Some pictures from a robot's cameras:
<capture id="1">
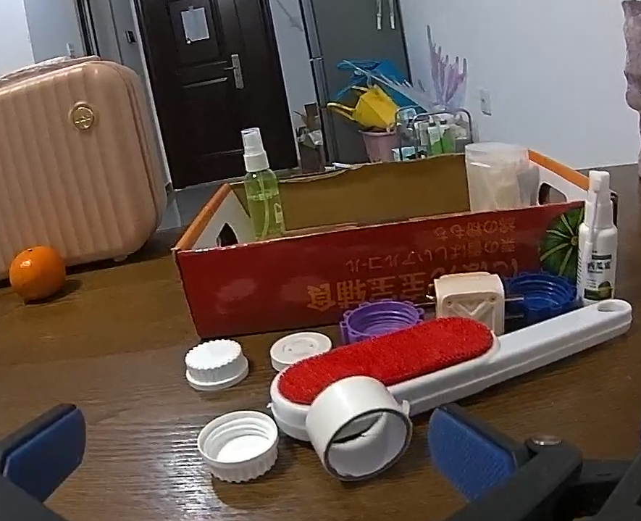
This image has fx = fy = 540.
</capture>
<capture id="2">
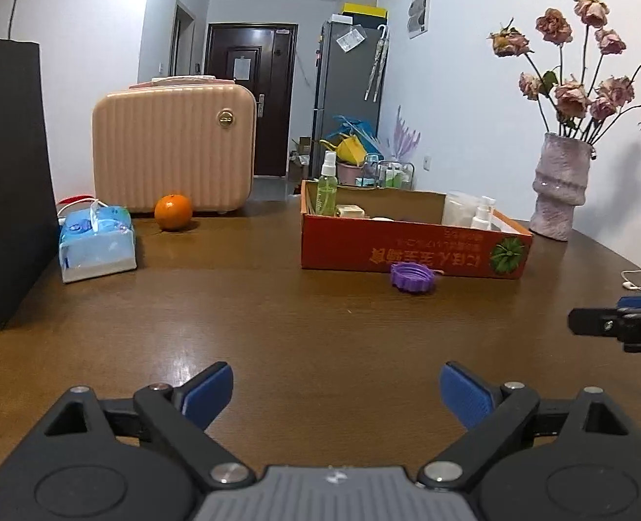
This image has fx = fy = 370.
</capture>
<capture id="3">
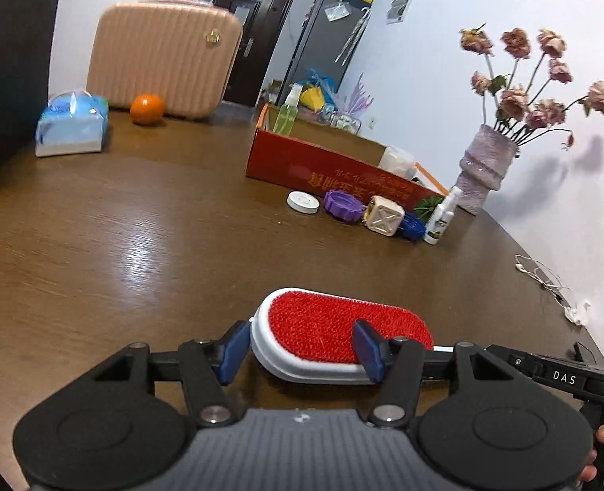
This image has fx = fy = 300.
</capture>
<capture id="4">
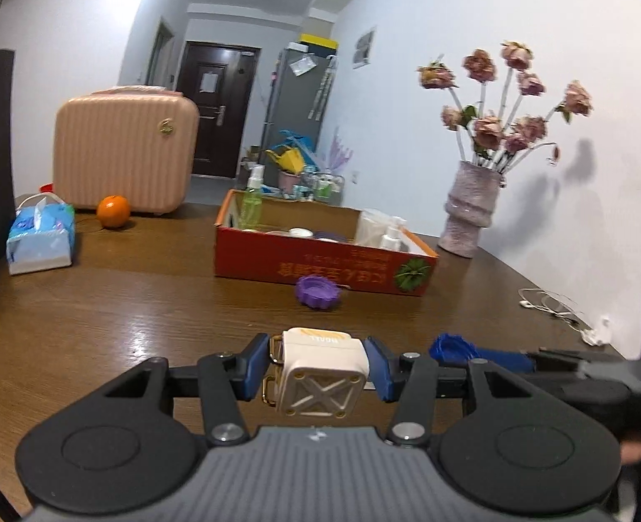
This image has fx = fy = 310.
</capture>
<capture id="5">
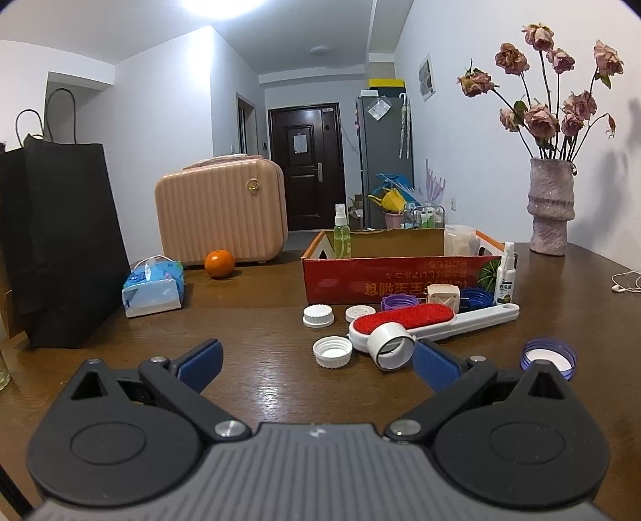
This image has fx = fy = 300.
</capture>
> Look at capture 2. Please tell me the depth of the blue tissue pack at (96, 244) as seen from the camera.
The scene depth at the blue tissue pack at (96, 244) is 15.1 inches.
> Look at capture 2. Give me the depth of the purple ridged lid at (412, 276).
The purple ridged lid at (412, 276) appears at a camera distance of 16.5 inches.
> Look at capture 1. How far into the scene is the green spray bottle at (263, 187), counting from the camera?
Looking through the camera, the green spray bottle at (263, 187) is about 20.9 inches away.
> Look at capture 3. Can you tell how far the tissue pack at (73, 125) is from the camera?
The range from the camera to the tissue pack at (73, 125) is 10.9 inches.
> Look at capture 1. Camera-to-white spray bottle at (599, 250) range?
The white spray bottle at (599, 250) is at a depth of 12.9 inches.
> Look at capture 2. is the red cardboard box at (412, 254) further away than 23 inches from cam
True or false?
false
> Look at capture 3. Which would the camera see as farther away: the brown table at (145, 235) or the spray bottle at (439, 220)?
Checking the brown table at (145, 235) against the spray bottle at (439, 220), the farther from the camera turns out to be the spray bottle.
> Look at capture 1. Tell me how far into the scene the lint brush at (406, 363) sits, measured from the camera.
The lint brush at (406, 363) lies at roughly 10.8 inches from the camera.
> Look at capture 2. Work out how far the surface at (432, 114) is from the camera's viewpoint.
The surface at (432, 114) lies at roughly 77.2 inches from the camera.
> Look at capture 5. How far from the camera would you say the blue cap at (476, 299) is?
Relative to the camera, the blue cap at (476, 299) sits at a depth of 14.6 inches.
